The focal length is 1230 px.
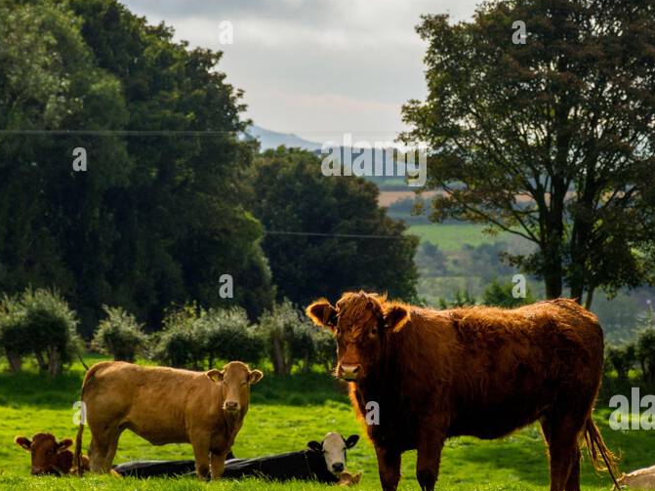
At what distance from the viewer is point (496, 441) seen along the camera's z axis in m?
31.6

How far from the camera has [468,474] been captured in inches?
1027

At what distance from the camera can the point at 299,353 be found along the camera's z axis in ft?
138

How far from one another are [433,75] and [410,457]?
20439mm

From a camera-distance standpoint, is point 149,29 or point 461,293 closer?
point 461,293

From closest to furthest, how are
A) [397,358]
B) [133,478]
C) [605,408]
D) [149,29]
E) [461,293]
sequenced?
[397,358], [133,478], [605,408], [461,293], [149,29]

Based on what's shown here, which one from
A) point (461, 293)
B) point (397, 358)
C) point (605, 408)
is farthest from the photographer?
point (461, 293)

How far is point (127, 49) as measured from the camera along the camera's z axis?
250ft

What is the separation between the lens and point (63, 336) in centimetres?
3863

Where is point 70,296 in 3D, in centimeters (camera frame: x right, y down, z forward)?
(-1422, 280, 6909)

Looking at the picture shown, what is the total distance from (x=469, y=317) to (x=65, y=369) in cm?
2860

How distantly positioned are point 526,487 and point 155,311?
55.5 metres

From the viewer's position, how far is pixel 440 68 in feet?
137

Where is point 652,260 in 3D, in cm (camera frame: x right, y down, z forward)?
(1104, 50, 4149)

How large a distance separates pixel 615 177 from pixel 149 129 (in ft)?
123

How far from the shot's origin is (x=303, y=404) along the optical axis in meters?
37.2

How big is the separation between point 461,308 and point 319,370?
28798 millimetres

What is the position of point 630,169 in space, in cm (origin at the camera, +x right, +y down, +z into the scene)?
(978, -246, 3944)

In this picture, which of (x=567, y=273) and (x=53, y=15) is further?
(x=53, y=15)

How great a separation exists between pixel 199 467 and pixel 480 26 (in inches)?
1016

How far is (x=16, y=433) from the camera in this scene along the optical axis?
95.4 feet

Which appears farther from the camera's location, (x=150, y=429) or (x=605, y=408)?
(x=605, y=408)

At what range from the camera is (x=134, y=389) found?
19160mm
